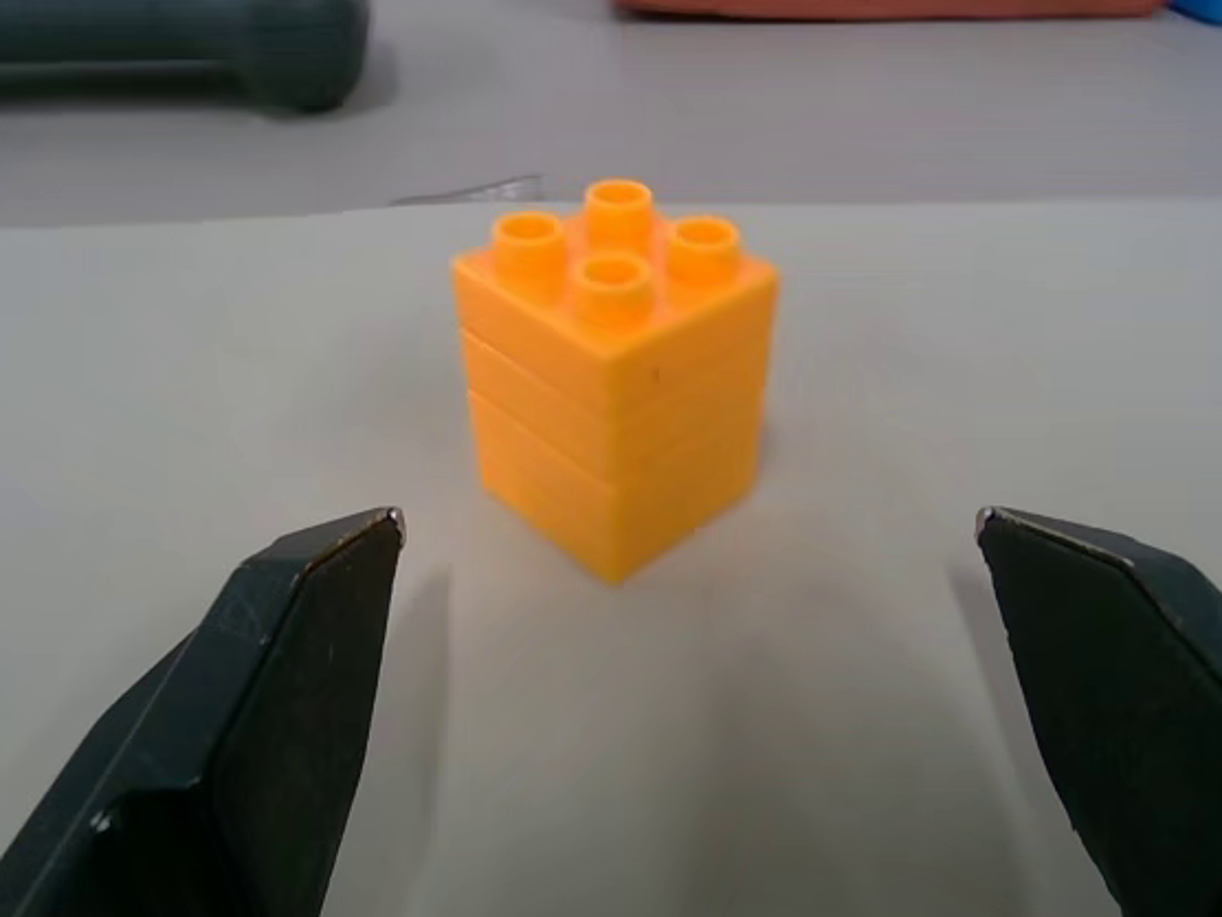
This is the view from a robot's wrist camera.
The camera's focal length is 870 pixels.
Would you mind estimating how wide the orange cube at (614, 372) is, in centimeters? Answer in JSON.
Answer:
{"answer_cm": 4.3}
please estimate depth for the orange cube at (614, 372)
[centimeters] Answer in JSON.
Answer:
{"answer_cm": 10.2}
